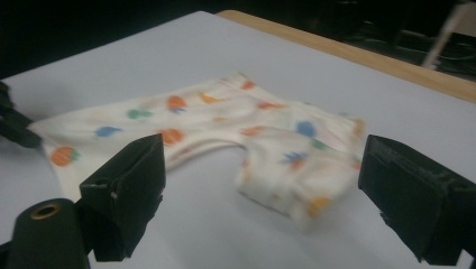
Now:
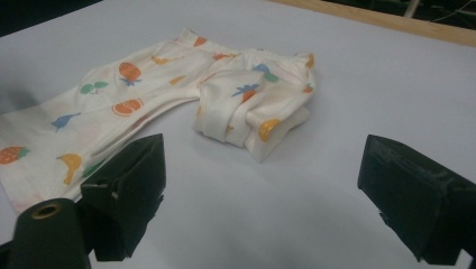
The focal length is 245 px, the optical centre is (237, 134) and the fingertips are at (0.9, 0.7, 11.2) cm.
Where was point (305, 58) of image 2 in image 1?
[353, 122]
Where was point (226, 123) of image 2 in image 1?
[271, 191]
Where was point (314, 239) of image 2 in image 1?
out of view
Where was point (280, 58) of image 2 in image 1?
[326, 117]
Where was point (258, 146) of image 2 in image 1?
[303, 219]
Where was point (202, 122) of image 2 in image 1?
[247, 186]
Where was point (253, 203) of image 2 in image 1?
out of view
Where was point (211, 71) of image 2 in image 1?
[256, 119]
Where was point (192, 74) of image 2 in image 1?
[237, 118]
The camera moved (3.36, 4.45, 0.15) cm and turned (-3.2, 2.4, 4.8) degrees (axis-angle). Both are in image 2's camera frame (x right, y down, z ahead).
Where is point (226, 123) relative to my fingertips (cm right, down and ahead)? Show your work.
In image 1: (271, 191)
Lens distortion: small
Without the rotation = (271, 191) rotated by (3.2, -2.4, -4.8) degrees = (264, 174)
Parallax in y = 174 − 123 = 51 px
Pixels from centre = 174 − 134 = 40 px
Depth = (focal length × move down − pixels from centre × move ahead) / parallax = (245 × 4.45 − 40 × 0.15) / 51 = (1090.25 − 6) / 51 = 1084.25 / 51 = 21.3 cm
Right of the camera = (x − centre x) × depth / focal length = (226 − 237) × 21.3 / 245 = -1.0 cm
Down from the camera = (y − centre y) × depth / focal length = (123 − 134) × 21.3 / 245 = -1.0 cm
From the fingertips = (right, down, depth) − fingertips = (-1.0, -1.0, 21.3) − (0.9, 0.7, 11.2) = (-1.9, -1.7, 10.1) cm
Between the fingers? no
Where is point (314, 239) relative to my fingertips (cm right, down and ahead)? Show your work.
In image 1: out of view, so can't triangulate
Depth by eye ≈ 16.4 cm
Right of the camera = (x − centre x) × depth / focal length = (314 − 237) × 16.4 / 245 = 5.2 cm
Down from the camera = (y − centre y) × depth / focal length = (239 − 134) × 16.4 / 245 = 7.0 cm
From the fingertips = (right, down, depth) − fingertips = (5.2, 7.0, 16.4) − (0.9, 0.7, 11.2) = (4.3, 6.3, 5.2) cm
Between the fingers? no
